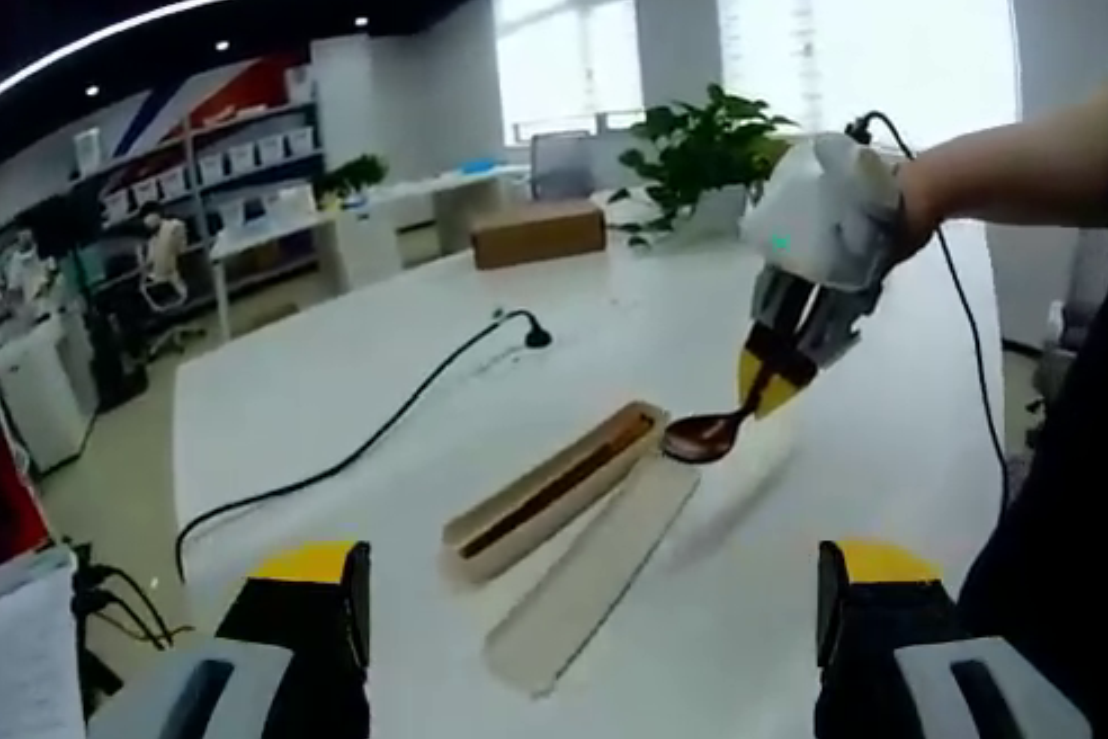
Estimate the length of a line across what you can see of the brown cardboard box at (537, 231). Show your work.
Physical size ≈ 29.7 cm
Endpoints: (471, 243), (605, 220)
Size in pixels = √((605 - 471)² + (243 - 220)²) = 136 px
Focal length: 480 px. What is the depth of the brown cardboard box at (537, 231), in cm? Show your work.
Depth = focal length × physical size / size in pixels = 480 × 29.7 / 136 = 104.8 cm
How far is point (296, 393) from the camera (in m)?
0.578
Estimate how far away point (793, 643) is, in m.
0.243
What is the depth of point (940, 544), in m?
0.284
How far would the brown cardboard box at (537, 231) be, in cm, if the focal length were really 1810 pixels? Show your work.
Depth = focal length × physical size / size in pixels = 1810 × 29.7 / 136 = 395.3 cm
